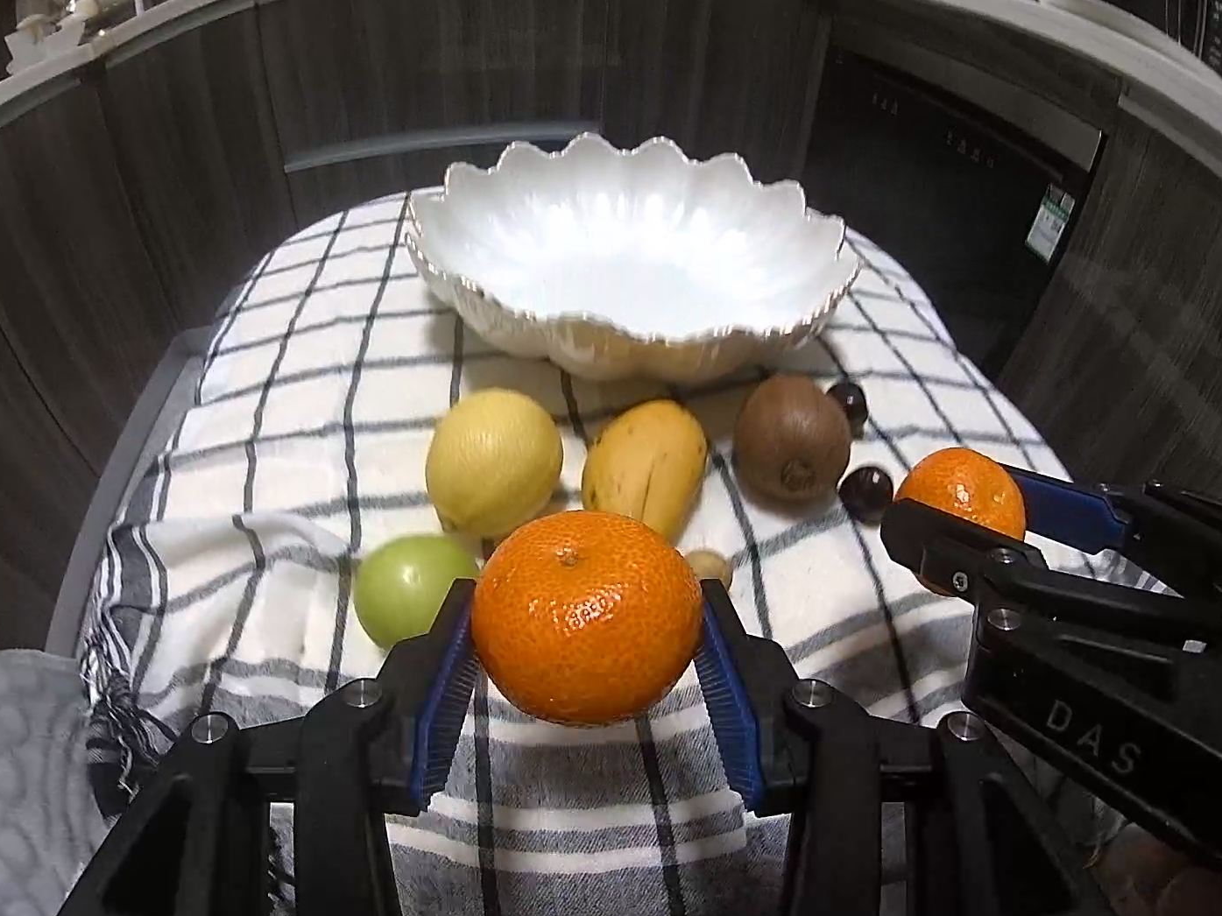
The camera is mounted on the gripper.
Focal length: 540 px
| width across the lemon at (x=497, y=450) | 2.0 inches. |
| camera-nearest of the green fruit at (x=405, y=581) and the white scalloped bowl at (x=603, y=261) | The green fruit. |
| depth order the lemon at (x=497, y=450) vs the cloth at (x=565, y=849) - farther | The lemon. |
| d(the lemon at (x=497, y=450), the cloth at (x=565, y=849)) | 5.8 inches. |
